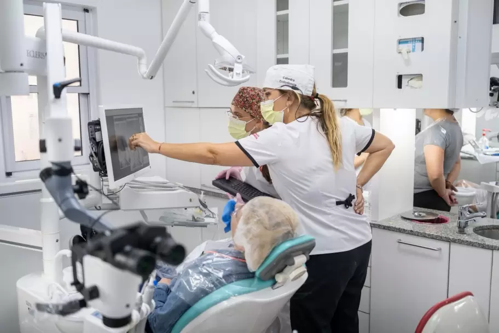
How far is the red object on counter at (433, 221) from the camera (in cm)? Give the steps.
Edges: (413, 220), (447, 216)
Actual size ≈ 19.2 cm
Apparent size = √((447 - 413)² + (220 - 216)²) = 34 px
Focal length ≈ 490 px
Distance from the camera = focal length · actual size / apparent size = 490 · 19.2 / 34 = 276.7 cm
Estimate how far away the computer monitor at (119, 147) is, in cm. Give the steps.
Edges: (107, 106), (118, 188)
Actual size ≈ 33.9 cm
Apparent size = √((118 - 107)² + (188 - 106)²) = 83 px
Distance from the camera = focal length · actual size / apparent size = 490 · 33.9 / 83 = 200.1 cm
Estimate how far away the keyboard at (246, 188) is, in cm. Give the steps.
Edges: (212, 182), (274, 197)
Actual size ≈ 28.8 cm
Apparent size = √((274 - 212)² + (197 - 182)²) = 64 px
Distance from the camera = focal length · actual size / apparent size = 490 · 28.8 / 64 = 220.5 cm
